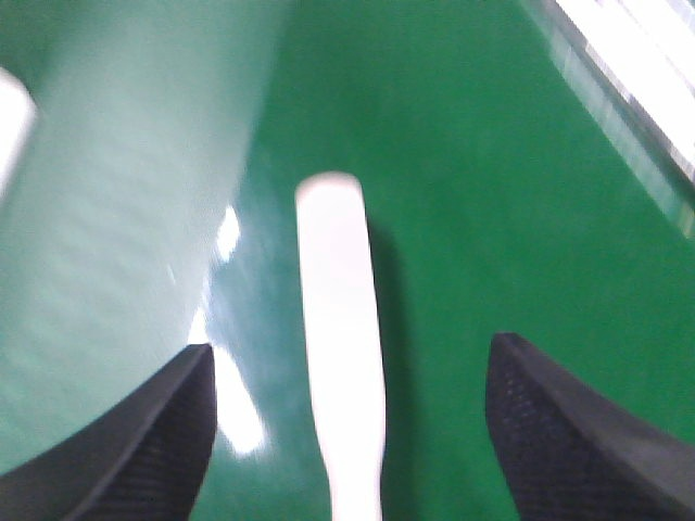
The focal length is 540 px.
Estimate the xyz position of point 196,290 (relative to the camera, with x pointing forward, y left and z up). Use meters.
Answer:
(0.356, 0.102, -0.032)

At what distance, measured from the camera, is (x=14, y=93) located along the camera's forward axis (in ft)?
1.305

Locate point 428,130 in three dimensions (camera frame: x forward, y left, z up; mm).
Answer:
(388, -57, 81)

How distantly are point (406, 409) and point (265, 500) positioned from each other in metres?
0.097

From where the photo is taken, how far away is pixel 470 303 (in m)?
0.342

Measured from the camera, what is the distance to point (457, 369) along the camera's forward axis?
32.8 centimetres

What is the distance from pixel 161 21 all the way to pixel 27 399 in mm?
297

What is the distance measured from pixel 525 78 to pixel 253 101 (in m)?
0.202

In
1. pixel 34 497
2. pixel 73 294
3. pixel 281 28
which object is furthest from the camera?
pixel 281 28

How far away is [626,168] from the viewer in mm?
368

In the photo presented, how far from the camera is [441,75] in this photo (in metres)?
0.403

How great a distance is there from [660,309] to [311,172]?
243 mm

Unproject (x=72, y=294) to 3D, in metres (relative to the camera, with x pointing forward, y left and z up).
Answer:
(0.359, 0.185, -0.035)

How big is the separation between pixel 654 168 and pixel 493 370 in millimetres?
311

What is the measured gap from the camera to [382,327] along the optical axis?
1.119ft

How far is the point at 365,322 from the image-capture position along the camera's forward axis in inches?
11.16

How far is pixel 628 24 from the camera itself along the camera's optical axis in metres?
0.410

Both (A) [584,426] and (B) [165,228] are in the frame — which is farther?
(B) [165,228]

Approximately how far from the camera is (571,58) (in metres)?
0.402

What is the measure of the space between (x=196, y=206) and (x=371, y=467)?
0.215 meters

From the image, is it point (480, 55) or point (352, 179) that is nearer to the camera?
point (352, 179)

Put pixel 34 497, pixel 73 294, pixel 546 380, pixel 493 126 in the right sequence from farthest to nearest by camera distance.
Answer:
pixel 493 126 > pixel 73 294 > pixel 546 380 > pixel 34 497

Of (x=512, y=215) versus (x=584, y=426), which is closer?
(x=584, y=426)
